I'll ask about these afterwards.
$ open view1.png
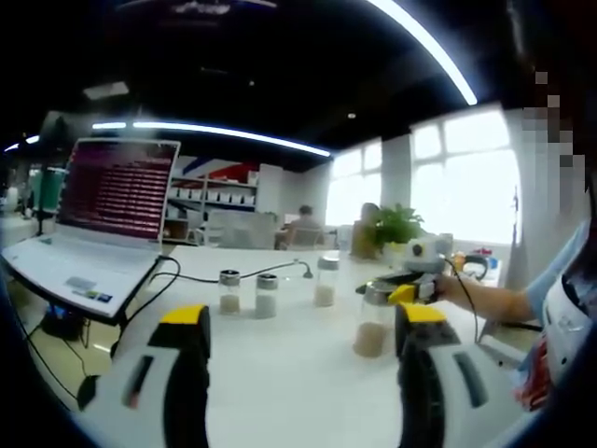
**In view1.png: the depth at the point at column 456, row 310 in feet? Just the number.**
1.2

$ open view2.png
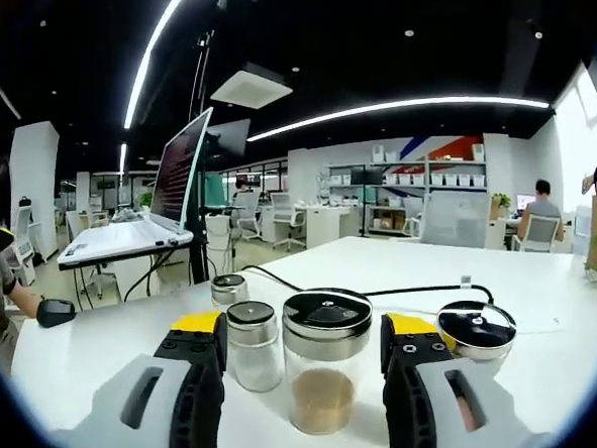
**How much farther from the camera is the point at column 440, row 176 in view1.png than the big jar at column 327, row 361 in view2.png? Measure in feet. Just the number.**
6.9

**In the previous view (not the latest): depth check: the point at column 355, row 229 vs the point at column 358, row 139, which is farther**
point at column 358, row 139

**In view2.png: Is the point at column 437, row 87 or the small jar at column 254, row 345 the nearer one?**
small jar at column 254, row 345

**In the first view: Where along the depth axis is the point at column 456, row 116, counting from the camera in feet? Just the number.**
6.0

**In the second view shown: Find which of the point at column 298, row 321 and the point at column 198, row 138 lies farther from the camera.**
point at column 198, row 138

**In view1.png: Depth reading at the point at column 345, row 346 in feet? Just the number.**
0.9

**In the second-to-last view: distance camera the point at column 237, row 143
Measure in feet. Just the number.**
15.6

